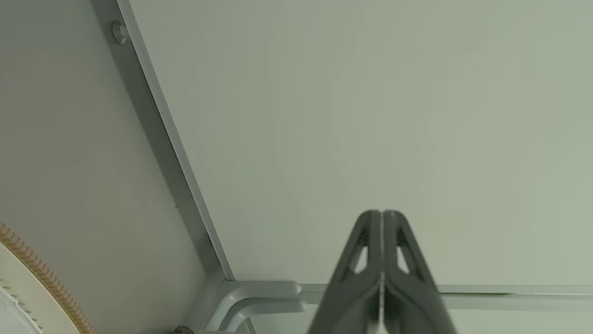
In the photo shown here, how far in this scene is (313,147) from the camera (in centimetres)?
74.9

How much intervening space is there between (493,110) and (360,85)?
231 millimetres

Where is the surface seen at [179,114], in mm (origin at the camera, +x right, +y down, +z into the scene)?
(-205, -91, 771)

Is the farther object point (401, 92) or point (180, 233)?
point (180, 233)

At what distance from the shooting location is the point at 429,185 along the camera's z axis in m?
0.73

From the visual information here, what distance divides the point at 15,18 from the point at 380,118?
55.5 cm

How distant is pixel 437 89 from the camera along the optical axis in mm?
650

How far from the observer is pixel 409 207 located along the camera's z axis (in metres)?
0.74

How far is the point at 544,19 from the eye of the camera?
55.5 cm

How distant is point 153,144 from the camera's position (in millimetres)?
816

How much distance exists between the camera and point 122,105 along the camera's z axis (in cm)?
83.1

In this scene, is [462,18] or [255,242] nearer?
[462,18]

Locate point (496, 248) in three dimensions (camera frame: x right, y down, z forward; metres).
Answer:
(0.421, 0.166, 0.749)

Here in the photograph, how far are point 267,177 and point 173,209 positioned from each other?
0.28 meters

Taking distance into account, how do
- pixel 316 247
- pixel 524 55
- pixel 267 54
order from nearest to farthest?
pixel 524 55
pixel 267 54
pixel 316 247

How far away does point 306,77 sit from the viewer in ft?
2.28

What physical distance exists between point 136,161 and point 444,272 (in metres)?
0.68

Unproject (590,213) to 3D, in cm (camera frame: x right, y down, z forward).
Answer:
(56.3, 8.0, 65.4)

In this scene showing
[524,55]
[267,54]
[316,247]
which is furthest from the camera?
[316,247]

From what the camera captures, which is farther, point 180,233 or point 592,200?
point 180,233

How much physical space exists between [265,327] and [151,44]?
0.67m

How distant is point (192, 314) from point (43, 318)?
0.53m

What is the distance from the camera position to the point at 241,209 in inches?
33.17
